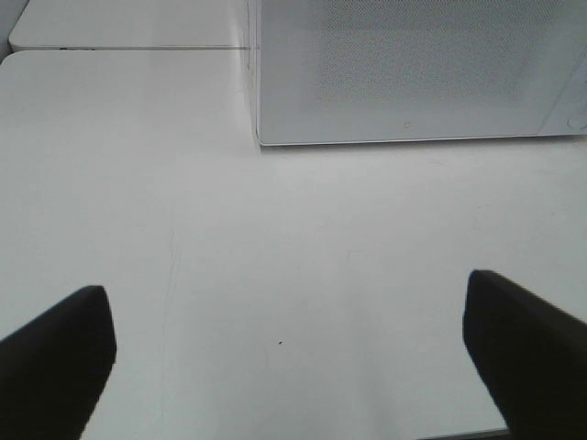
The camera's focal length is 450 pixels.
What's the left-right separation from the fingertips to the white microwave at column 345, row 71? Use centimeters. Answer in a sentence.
Laterally, the white microwave at column 345, row 71 lies away from the gripper tips by 6.2 cm right.
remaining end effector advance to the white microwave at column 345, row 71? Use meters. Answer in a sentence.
Along the gripper's pointing direction, the white microwave at column 345, row 71 lies ahead of the fingertips by 0.389 m.
